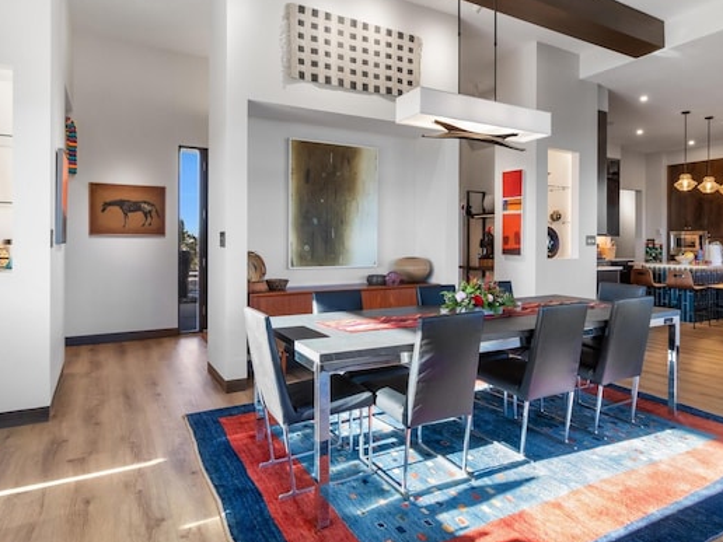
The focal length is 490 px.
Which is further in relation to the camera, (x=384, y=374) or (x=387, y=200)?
(x=387, y=200)

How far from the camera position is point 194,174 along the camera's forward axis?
663cm

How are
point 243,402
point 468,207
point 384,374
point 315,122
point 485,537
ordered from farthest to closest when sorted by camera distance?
1. point 468,207
2. point 315,122
3. point 243,402
4. point 384,374
5. point 485,537

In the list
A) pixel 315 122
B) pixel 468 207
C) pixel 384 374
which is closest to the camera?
pixel 384 374

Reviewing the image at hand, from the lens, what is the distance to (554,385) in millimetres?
2943

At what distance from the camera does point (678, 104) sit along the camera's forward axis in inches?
293

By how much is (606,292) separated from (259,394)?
313cm

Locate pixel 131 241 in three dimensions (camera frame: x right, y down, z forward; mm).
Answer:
(-2882, -377, 6220)

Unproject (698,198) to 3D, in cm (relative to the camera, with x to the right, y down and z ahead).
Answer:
(745, -162, 1075)

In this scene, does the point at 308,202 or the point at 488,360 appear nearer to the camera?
the point at 488,360

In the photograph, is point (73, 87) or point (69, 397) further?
point (73, 87)

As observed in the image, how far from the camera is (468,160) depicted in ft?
31.3

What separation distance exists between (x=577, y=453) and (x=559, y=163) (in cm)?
464

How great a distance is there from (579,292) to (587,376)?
11.3 ft

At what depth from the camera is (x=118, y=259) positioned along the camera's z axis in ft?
20.2

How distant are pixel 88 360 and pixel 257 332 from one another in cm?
365

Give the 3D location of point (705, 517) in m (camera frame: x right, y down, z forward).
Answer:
(1.58, 1.13, 2.30)

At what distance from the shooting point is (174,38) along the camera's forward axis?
5.86 m

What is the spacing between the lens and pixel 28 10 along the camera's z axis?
3.32m

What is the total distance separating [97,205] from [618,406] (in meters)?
5.88

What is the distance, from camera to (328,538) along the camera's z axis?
216 cm

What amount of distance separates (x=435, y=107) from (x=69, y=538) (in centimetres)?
273

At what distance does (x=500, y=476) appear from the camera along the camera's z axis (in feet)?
8.79
